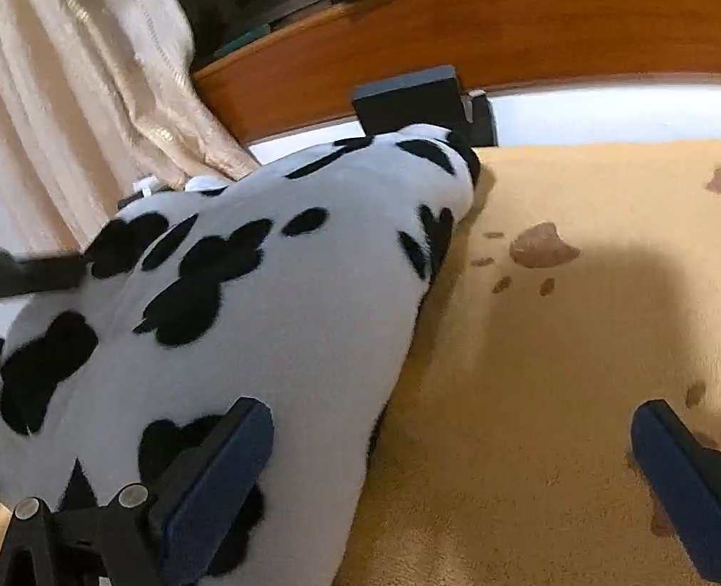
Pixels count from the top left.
| pixel (136, 104) camera distance | 19 in |
| pixel (271, 206) camera distance | 8 in |
| pixel (436, 76) camera distance | 13 in |
| pixel (207, 85) camera distance | 19 in |
| pixel (546, 133) camera distance | 13 in |
| pixel (552, 50) camera distance | 11 in |
| measured depth of pixel (332, 88) | 16 in |
| est. distance pixel (436, 76) to pixel (546, 133) | 4 in |
